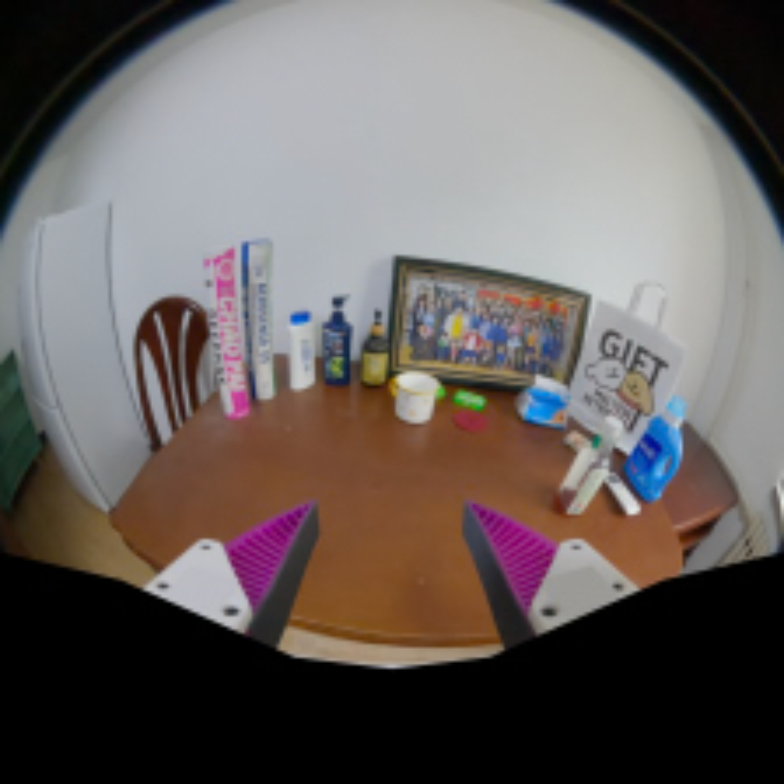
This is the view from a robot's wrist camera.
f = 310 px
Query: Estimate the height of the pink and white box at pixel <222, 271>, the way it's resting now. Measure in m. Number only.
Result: 0.354
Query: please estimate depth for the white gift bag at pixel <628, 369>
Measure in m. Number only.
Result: 0.609
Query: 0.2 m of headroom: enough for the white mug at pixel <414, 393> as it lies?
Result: yes
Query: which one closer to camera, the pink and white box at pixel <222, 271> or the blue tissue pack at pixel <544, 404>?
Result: pink and white box
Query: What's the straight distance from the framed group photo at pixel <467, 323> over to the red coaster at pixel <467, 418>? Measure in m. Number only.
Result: 0.271
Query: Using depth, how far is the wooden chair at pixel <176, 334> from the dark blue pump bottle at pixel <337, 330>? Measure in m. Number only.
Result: 0.663
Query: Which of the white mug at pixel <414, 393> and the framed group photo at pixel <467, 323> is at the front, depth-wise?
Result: white mug
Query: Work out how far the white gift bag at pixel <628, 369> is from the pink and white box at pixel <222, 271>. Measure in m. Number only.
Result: 0.965
